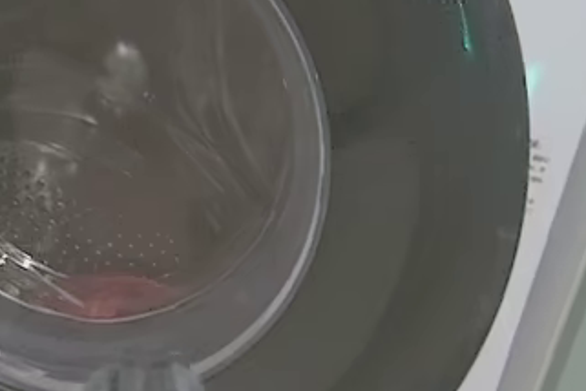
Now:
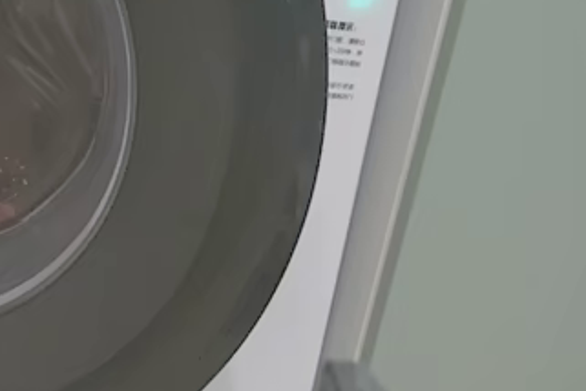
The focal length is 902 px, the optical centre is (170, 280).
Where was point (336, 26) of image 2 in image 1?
[533, 144]
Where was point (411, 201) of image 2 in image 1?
[581, 318]
